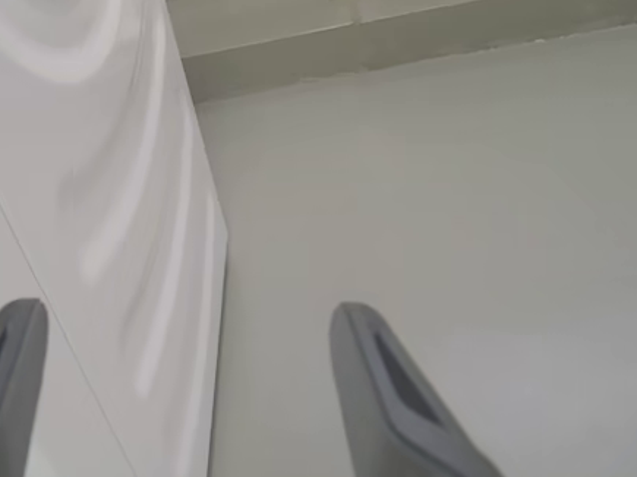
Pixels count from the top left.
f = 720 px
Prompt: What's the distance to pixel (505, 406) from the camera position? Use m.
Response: Approximately 0.585 m.

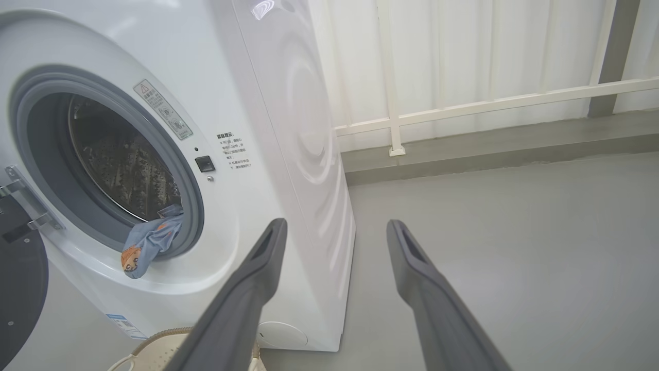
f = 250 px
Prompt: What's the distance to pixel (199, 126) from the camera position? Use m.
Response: Approximately 0.297 m.

